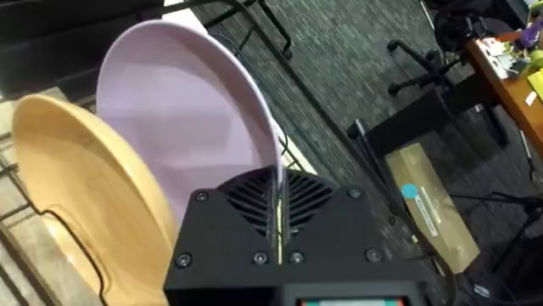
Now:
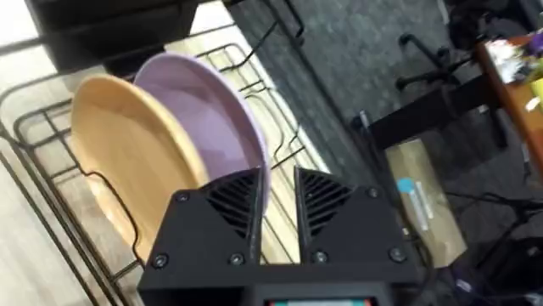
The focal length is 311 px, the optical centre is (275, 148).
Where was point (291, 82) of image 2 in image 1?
[282, 96]
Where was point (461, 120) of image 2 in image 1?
[457, 120]
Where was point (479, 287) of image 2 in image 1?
[498, 292]
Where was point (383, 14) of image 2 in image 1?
[369, 23]
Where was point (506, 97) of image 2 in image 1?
[503, 92]
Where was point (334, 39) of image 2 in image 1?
[322, 50]
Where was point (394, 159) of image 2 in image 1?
[394, 165]
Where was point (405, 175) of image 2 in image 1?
[408, 181]
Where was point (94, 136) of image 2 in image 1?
[44, 168]
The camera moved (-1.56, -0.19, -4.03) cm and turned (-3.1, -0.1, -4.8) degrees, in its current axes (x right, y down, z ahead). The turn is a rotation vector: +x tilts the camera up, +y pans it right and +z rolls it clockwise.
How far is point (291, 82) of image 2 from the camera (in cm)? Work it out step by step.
Same point in image 1: (282, 96)
Lens distortion: small
Corrected for the turn = (282, 96) rotated by (3.1, 0.1, 4.8) degrees = (288, 79)
Disparity in x = 288 - 291 = -3 px, too small to triangulate
Estimated depth ≈ 158.4 cm
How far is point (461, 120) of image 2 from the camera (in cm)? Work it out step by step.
Same point in image 1: (457, 120)
Lens distortion: small
Corrected for the turn = (457, 120) rotated by (3.1, 0.1, 4.8) degrees = (461, 118)
Disparity in y = 118 - 120 = -2 px, too small to triangulate
Estimated depth ≈ 227.4 cm
